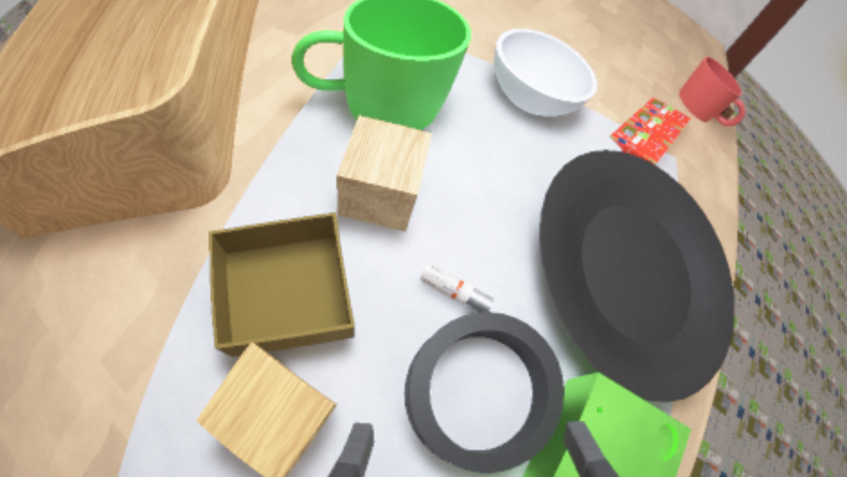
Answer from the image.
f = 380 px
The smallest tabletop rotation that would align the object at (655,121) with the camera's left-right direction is 42 deg.
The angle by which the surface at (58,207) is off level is 90 deg.
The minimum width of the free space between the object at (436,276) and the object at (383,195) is 2.9 cm.
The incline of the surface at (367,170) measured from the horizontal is 0 deg.
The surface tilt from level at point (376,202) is 90 deg.
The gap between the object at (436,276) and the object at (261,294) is 4.8 cm.
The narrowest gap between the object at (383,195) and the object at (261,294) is 1.5 cm.
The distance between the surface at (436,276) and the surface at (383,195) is 6.2 cm.
